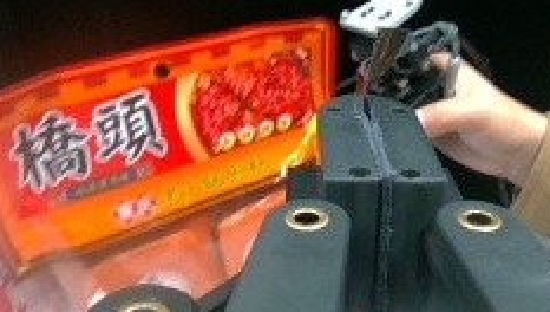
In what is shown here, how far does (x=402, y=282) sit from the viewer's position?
0.297ft

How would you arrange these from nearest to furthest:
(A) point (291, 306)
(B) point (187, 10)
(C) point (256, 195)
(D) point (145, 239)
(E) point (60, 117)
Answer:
(A) point (291, 306) → (E) point (60, 117) → (D) point (145, 239) → (C) point (256, 195) → (B) point (187, 10)

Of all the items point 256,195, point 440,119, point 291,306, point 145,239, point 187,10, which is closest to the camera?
point 291,306

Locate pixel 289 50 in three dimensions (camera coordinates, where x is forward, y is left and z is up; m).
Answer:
(0.274, -0.008, 0.056)

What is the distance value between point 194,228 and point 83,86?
9.0cm

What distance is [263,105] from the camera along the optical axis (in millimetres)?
279

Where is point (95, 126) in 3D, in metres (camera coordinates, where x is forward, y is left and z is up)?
(0.247, 0.082, 0.014)

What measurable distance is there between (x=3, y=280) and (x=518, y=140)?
0.344 m

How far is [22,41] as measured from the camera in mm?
1370

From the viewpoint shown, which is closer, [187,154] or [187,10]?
[187,154]

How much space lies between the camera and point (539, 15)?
33.39 inches

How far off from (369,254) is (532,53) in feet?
3.049

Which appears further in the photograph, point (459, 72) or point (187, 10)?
point (187, 10)

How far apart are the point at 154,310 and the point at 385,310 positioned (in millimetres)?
46

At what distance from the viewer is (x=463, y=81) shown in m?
0.373

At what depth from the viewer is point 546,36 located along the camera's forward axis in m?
0.859

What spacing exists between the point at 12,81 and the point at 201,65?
1.315m

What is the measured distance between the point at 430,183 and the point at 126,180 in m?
0.199

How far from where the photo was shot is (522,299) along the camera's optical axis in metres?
0.058

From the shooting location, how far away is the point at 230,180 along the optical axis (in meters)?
0.281

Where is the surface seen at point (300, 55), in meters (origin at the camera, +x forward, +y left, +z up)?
(0.277, -0.015, 0.054)

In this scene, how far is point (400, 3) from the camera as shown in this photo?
14.32 inches
